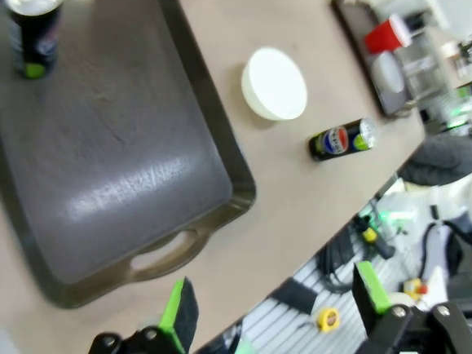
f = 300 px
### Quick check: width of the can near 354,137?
roughly 4.3cm

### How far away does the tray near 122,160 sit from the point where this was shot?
roughly 30.6cm

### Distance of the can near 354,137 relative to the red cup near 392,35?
roughly 44.5cm

